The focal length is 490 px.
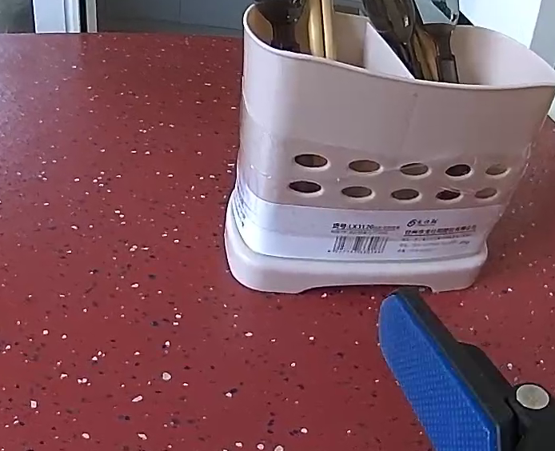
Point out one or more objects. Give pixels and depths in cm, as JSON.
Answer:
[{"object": "red speckled table", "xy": [25, 162], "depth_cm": 32.0}]

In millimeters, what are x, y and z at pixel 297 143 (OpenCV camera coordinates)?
(9, -34, 207)

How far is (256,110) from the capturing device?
8.12 inches

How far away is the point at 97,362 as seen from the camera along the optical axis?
0.703 feet

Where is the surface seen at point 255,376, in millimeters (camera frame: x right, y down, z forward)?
(-8, 71, 225)

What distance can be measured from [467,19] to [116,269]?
0.881 m

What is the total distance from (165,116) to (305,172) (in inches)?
8.50

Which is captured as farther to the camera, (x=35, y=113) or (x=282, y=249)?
(x=35, y=113)

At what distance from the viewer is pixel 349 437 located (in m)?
0.205

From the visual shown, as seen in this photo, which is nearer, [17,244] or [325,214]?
[325,214]

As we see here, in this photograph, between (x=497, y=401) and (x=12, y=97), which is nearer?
(x=497, y=401)

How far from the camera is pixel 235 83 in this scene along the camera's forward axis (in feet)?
1.507

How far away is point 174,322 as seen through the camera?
0.240 meters

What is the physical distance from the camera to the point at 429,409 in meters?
0.091

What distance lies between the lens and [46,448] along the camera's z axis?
0.176m

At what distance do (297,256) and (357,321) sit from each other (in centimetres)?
4.9

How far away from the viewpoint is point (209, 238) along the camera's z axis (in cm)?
29.0

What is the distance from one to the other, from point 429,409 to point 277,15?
0.647 feet
